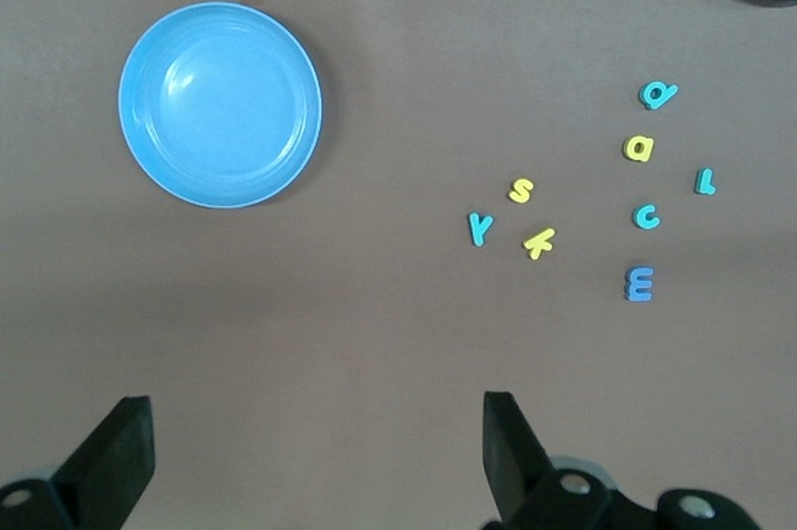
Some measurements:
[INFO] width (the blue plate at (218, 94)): 0.196 m
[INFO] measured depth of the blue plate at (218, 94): 0.557 m
